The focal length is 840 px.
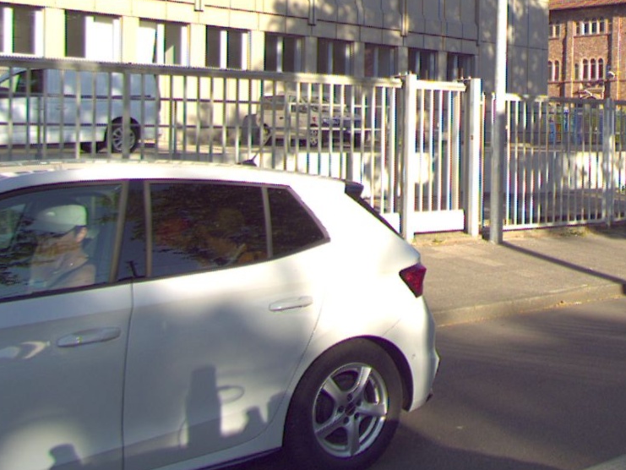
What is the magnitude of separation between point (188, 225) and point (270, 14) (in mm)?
27695

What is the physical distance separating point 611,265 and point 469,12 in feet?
97.2

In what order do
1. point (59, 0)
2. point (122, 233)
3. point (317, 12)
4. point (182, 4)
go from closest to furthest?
point (122, 233)
point (59, 0)
point (182, 4)
point (317, 12)

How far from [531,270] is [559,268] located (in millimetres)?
343

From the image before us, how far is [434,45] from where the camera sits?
35643mm

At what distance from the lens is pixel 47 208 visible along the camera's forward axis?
144 inches

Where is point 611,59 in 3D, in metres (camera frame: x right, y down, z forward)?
(23.71, -13.31, 63.42)

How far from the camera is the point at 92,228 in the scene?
3848mm

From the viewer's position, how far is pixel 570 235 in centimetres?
1118

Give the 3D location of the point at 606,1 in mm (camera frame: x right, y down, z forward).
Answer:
(23303, -17884, 63004)

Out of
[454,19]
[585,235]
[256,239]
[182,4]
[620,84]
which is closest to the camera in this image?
[256,239]

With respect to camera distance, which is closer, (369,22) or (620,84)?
(369,22)

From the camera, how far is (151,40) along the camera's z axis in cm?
3188

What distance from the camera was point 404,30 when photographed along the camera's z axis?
34411mm

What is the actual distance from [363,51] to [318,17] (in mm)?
2512

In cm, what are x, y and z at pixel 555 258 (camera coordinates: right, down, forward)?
(281, 28, 954)

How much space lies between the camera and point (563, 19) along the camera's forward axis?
218 ft

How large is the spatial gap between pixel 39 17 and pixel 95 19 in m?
1.88

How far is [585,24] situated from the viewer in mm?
65047

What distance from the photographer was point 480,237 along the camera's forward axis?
10.7 metres

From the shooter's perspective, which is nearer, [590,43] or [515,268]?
[515,268]

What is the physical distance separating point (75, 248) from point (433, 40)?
110 feet

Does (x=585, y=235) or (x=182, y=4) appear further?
(x=182, y=4)
